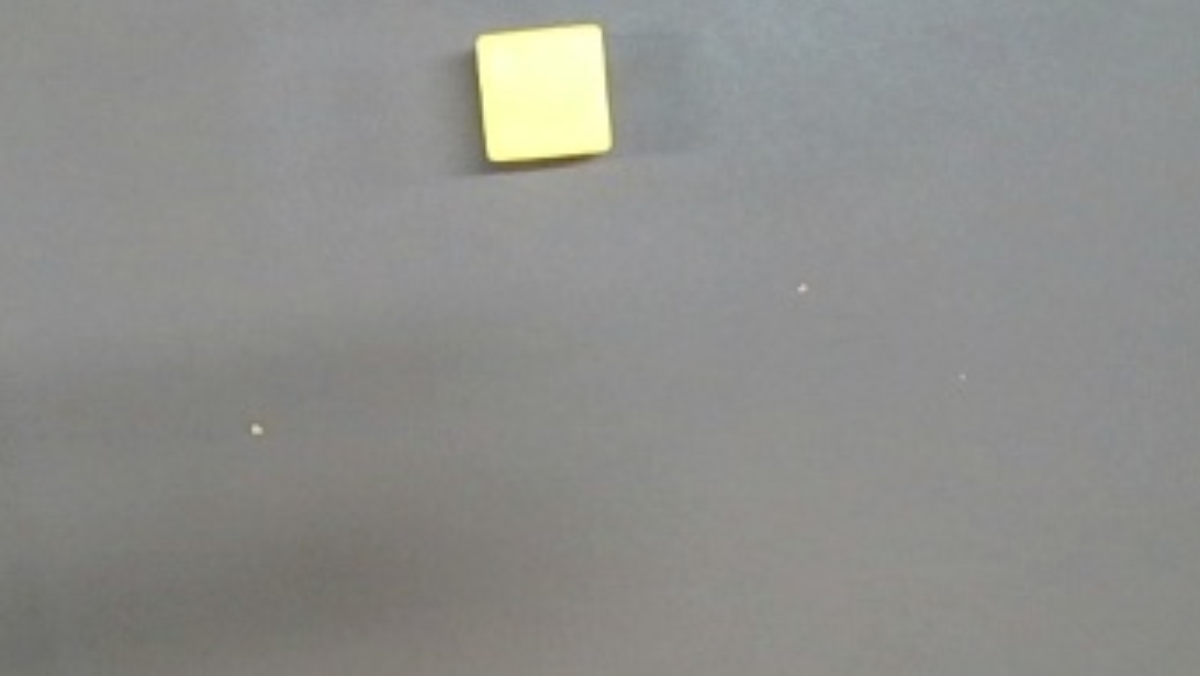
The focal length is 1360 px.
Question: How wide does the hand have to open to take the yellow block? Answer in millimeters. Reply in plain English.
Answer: I'd put it at 47 millimetres.

